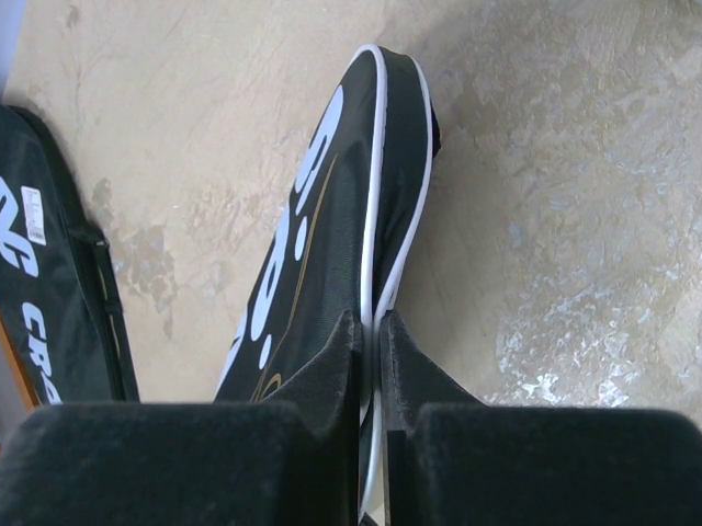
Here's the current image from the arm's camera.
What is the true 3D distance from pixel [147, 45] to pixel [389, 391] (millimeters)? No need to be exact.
~428 millimeters
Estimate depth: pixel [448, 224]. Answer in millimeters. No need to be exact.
~308 millimeters
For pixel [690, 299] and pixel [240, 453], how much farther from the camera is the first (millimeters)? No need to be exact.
~213 millimeters
